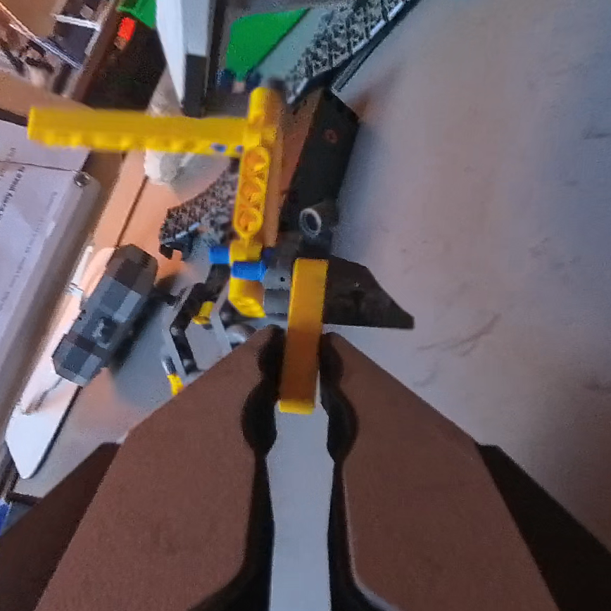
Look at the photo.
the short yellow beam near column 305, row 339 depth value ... 13.4 centimetres
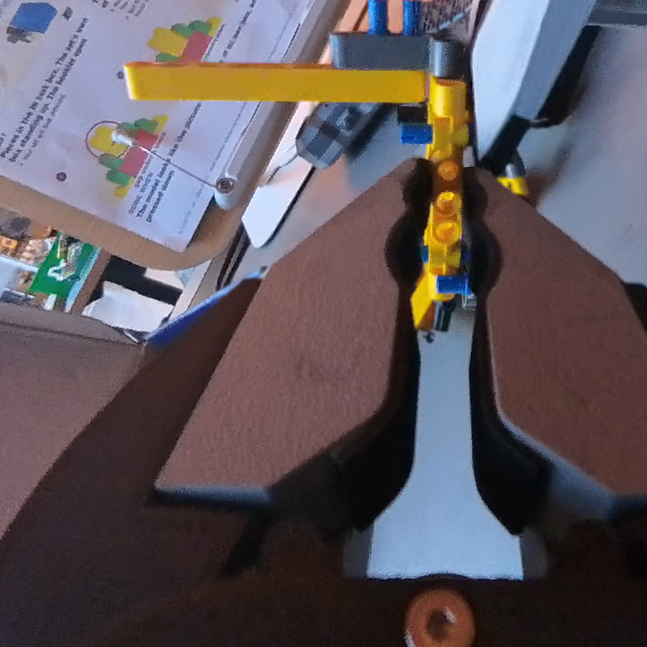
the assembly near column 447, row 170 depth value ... 12.8 centimetres
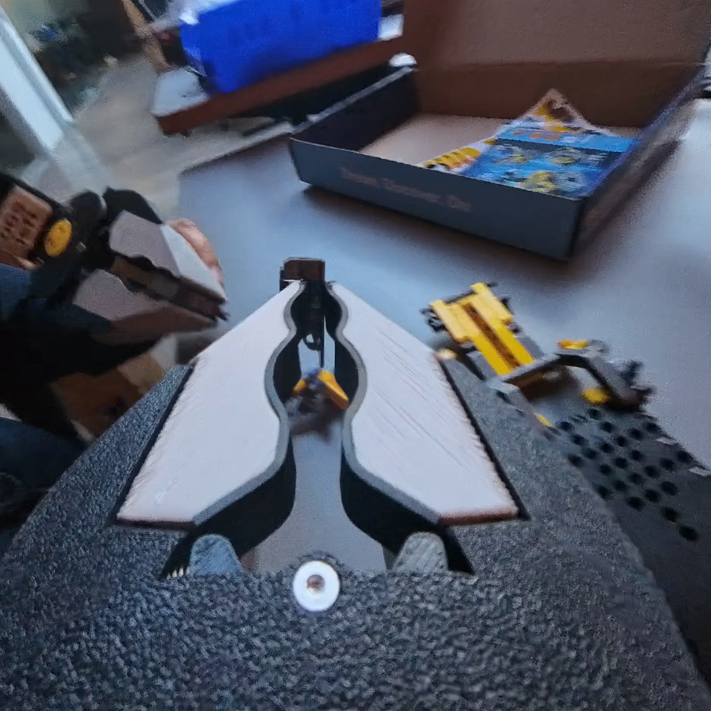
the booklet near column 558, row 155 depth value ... 40.1 centimetres
